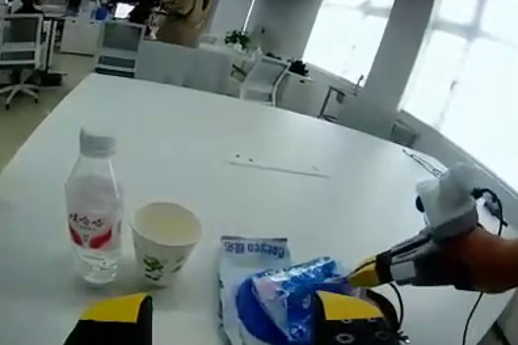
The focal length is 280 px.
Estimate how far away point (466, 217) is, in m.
0.218
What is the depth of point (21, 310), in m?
0.200
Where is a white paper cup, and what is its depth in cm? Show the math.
Pixel: (167, 230)
Endpoints: (132, 223), (188, 257)
Size in the image = sqrt((188 - 132)**2 + (257 - 223)**2) = 66 px
Physical size ~ 6.8 cm
Depth = focal length * physical size / size in the image = 280 * 6.8 / 66 = 28.8 cm
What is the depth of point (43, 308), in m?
0.216
